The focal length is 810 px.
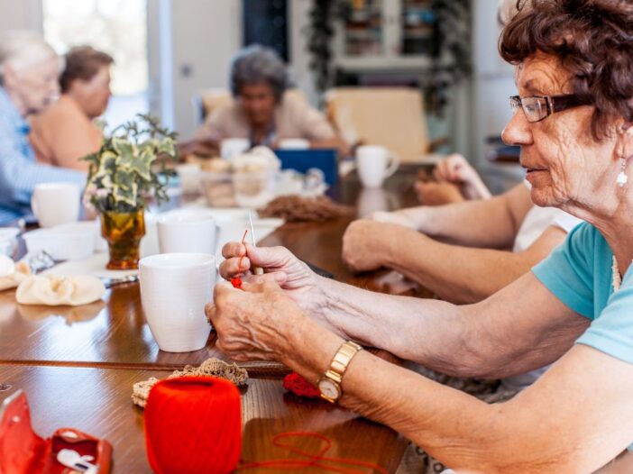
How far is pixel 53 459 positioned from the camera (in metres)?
0.75

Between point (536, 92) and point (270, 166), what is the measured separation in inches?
56.3

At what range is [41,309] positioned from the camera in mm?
1267

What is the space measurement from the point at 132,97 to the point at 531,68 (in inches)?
235

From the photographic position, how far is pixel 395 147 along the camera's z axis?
5.89 m

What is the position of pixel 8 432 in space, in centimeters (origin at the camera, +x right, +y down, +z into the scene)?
(-27, 17, 70)

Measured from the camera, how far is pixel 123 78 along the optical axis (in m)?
6.60

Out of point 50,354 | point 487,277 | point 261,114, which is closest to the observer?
point 50,354

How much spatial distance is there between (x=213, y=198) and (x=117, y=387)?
1.41 m

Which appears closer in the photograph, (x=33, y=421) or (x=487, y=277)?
(x=33, y=421)

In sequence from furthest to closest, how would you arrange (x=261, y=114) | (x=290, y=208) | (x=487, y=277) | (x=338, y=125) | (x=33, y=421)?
(x=338, y=125) → (x=261, y=114) → (x=290, y=208) → (x=487, y=277) → (x=33, y=421)

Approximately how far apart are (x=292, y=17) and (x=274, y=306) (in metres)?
6.44

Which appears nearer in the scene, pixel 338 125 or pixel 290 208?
pixel 290 208

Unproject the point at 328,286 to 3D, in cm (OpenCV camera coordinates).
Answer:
(2, 7, 115)

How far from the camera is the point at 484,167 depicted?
6.71 meters

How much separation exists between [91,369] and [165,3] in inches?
237

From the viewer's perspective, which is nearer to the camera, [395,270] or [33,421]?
[33,421]

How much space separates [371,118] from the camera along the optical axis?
19.3ft

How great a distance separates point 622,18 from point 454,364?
1.77 ft

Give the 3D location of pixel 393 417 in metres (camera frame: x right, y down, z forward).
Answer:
(0.08, 0.19, 0.86)

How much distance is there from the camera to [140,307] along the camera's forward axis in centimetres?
126

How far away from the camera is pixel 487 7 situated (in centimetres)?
615

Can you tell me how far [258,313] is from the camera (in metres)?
0.96
